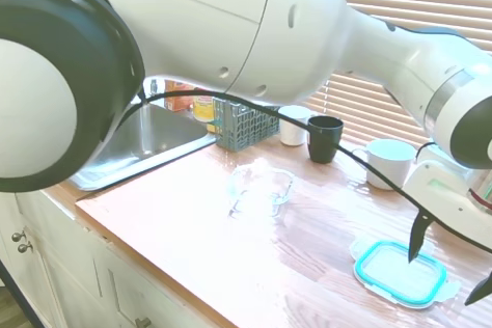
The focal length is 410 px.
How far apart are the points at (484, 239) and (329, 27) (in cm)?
36.9
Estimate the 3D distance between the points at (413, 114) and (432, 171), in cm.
12.2
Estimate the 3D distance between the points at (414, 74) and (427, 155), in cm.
14.8
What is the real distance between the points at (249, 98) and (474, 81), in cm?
21.4
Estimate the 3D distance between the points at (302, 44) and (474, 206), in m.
0.35
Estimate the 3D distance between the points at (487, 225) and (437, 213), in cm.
5.9
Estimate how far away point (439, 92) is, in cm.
38.2
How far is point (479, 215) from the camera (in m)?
0.48
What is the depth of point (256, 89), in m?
0.28
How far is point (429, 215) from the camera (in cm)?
54.4
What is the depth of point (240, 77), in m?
0.27
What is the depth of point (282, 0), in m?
0.25
